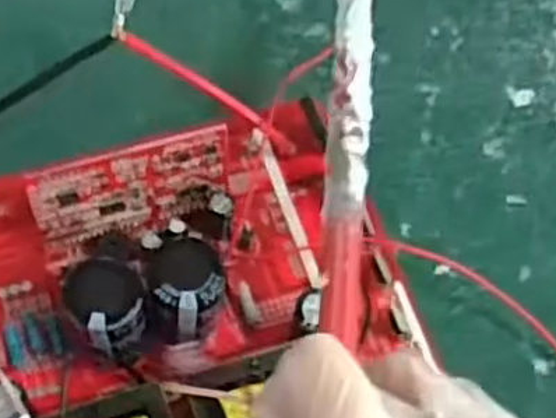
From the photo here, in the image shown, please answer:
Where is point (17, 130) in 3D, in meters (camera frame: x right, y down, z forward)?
(-0.097, -0.029, 0.346)

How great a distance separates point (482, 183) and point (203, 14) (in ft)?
0.42

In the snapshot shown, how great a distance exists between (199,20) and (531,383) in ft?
0.62

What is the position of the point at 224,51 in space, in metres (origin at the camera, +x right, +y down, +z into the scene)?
(-0.022, -0.062, 0.374)

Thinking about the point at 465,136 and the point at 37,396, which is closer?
the point at 37,396

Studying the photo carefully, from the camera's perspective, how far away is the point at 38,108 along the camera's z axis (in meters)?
0.35

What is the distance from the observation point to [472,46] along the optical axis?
38.7 centimetres

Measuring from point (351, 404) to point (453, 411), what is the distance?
0.087ft

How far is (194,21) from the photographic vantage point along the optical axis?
0.38 metres

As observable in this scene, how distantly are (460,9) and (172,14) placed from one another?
0.12 metres

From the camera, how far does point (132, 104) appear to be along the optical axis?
1.172 ft

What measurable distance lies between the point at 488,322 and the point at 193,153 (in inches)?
4.81

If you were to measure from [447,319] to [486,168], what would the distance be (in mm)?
66

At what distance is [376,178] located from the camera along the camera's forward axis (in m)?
0.36

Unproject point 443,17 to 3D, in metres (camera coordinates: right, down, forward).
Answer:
(0.067, -0.077, 0.392)

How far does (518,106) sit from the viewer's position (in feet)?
1.23

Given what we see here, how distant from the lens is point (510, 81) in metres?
0.38

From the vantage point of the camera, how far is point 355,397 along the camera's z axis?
19.3 cm

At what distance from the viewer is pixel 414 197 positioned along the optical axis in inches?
13.96
